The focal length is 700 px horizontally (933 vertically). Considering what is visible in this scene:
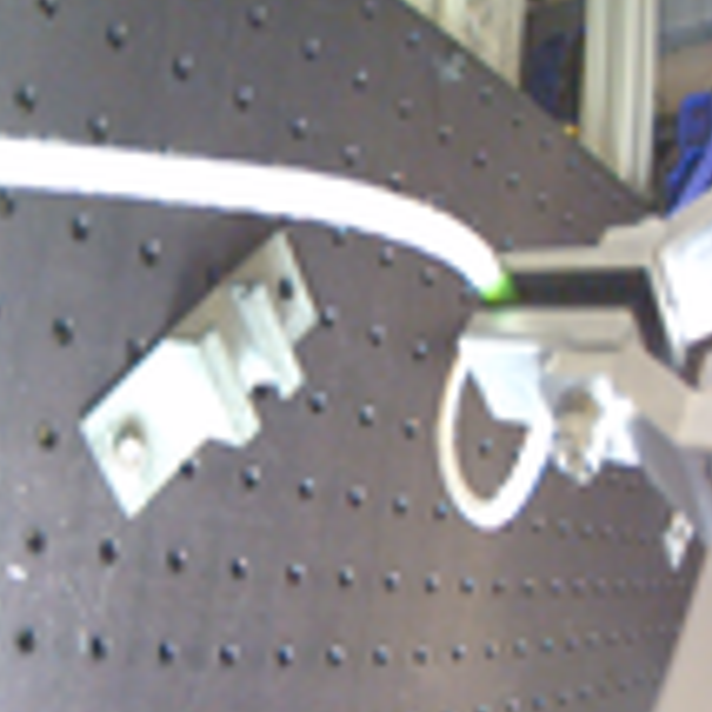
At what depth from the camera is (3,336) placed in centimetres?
19.0

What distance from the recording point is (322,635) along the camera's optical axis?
0.268 m

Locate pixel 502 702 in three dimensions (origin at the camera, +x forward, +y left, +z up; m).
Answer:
(0.342, -0.076, -0.135)

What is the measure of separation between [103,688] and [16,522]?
0.052 meters

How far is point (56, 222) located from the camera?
200 millimetres

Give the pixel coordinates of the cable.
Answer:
(229, 196)

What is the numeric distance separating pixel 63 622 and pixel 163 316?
0.268ft

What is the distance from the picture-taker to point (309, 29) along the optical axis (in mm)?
257

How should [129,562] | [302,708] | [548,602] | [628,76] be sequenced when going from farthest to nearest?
[628,76] → [548,602] → [302,708] → [129,562]

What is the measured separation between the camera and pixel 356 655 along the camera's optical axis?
27.9cm

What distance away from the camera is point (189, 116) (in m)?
0.227

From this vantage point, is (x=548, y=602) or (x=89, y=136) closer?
(x=89, y=136)

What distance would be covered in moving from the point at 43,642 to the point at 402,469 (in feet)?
0.504

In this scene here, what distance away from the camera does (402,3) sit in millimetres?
287

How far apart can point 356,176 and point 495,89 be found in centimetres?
9.7

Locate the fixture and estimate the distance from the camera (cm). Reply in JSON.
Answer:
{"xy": [209, 395], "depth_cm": 21.4}

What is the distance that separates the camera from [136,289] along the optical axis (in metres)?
0.217

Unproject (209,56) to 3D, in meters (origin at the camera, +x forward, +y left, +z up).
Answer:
(0.231, 0.051, 0.078)

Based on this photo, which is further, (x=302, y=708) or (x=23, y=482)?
(x=302, y=708)
